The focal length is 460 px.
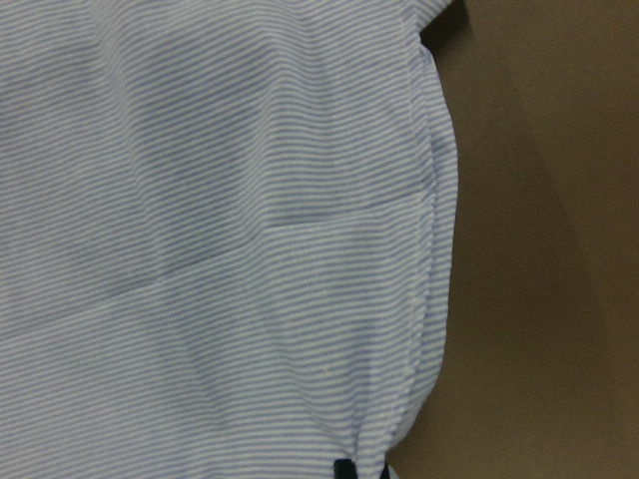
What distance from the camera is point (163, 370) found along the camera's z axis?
7.41 inches

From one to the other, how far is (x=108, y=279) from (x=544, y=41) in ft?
0.680

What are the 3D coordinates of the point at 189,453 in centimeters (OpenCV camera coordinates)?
(-5.3, 8.7, 18.5)

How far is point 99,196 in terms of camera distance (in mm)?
186

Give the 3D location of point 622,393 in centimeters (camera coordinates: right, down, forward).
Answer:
(12.6, 6.5, 19.2)

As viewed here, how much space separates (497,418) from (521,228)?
0.265 ft

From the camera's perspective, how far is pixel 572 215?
194 mm

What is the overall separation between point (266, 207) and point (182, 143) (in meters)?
0.043

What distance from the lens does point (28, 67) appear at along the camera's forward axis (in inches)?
7.55

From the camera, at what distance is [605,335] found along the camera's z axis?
193mm

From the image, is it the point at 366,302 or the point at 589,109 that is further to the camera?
the point at 589,109

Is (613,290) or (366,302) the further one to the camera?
(613,290)

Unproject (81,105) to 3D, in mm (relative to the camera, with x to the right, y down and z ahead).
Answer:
(-101, -56, 194)

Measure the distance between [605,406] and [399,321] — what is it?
0.103 meters

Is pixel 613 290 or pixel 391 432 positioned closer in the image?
pixel 391 432

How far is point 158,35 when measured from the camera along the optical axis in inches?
6.91

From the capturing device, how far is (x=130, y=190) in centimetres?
18.2

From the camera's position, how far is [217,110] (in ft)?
0.591

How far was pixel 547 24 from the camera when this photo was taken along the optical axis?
0.197 m

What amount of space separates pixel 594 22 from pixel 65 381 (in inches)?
10.55

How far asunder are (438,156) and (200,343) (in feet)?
0.403
